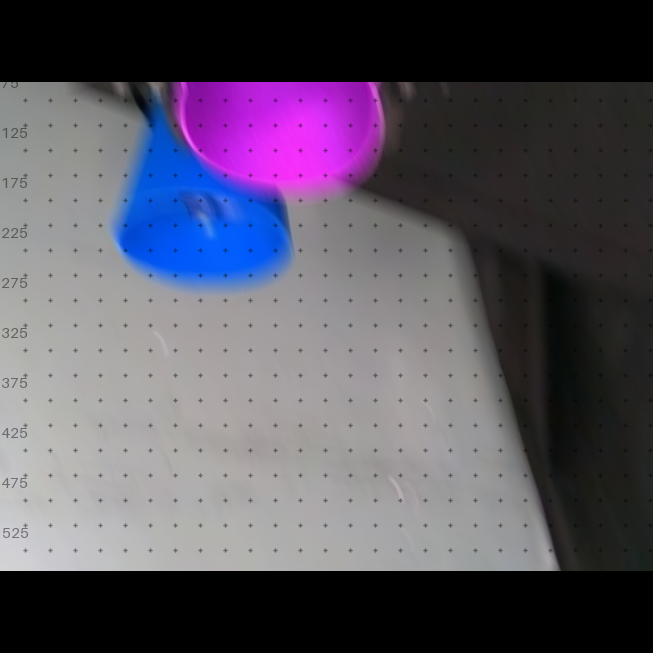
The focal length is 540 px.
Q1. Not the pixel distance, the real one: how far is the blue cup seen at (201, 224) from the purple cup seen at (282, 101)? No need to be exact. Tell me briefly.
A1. Somewhere around 8 centimetres.

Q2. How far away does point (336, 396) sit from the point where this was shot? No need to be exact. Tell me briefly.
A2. Somewhere near 70 centimetres.

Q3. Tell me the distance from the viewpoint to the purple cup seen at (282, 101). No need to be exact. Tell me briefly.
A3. It's about 16 centimetres away.

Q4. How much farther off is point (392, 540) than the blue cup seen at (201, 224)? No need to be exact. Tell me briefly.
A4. Just about 44 centimetres.

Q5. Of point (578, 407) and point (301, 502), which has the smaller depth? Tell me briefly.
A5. Should be point (301, 502).

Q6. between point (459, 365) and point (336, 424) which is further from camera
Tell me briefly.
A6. Point (459, 365) is further.

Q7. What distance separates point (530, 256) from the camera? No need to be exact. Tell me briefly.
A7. About 56 centimetres.

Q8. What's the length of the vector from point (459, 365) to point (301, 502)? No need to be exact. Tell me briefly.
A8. Just about 39 centimetres.

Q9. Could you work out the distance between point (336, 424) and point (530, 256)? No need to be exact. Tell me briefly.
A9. Roughly 31 centimetres in a straight line.

